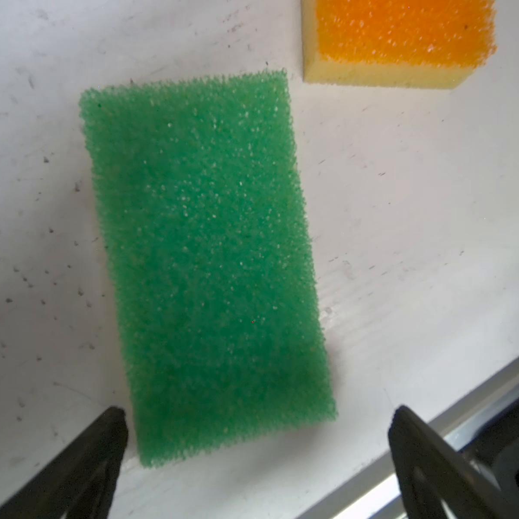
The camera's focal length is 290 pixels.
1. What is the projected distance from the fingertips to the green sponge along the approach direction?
~2.0 cm
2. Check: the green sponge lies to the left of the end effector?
yes
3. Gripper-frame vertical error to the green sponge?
4.2 cm up
